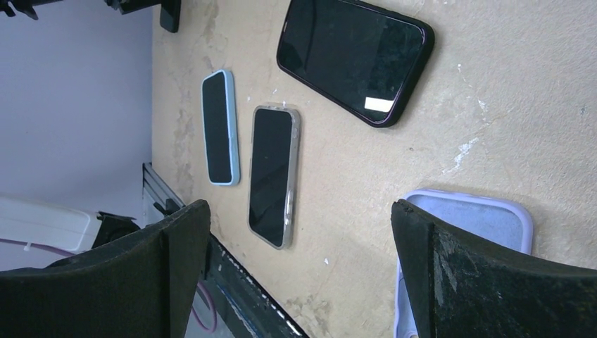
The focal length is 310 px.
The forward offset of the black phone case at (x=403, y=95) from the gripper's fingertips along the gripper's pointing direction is 8.9 centimetres.
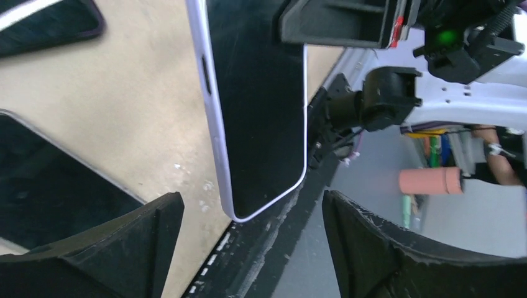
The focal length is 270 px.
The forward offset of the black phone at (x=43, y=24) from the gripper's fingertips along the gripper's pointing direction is 13.1 centimetres.
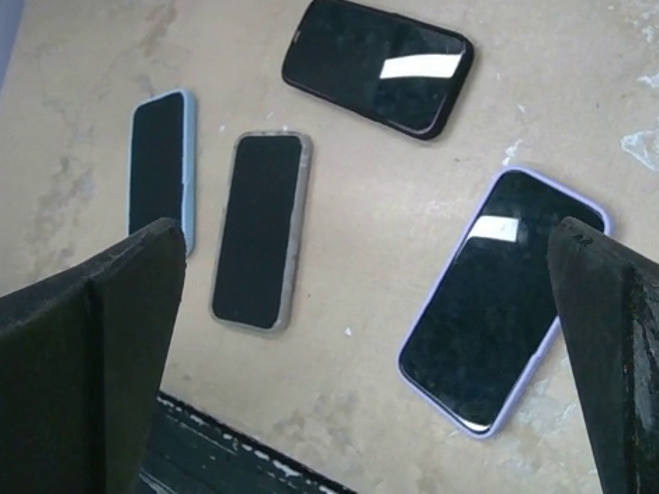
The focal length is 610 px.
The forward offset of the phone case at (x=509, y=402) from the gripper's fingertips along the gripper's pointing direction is 2.8 centimetres.
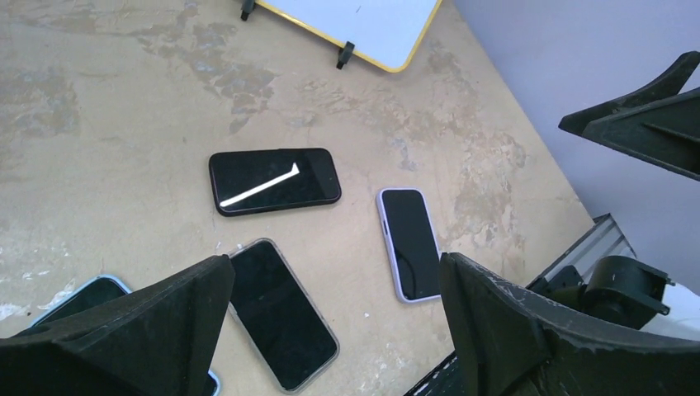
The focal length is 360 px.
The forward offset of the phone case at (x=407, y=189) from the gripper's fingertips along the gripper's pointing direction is 26.7 centimetres.
